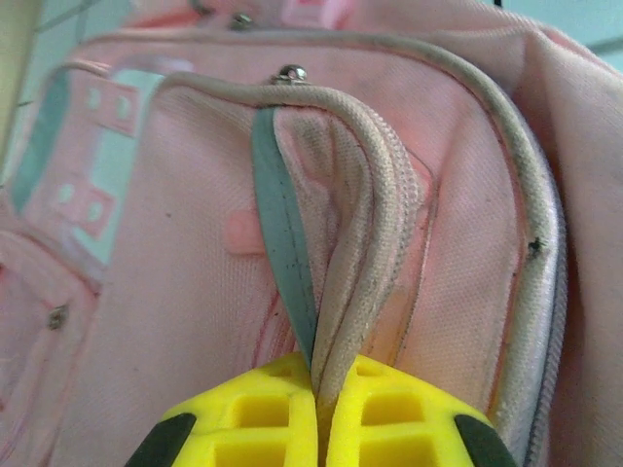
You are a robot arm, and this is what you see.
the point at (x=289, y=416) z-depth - 6 cm.
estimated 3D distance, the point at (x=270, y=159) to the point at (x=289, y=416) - 7 cm.
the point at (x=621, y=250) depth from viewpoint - 9 cm.
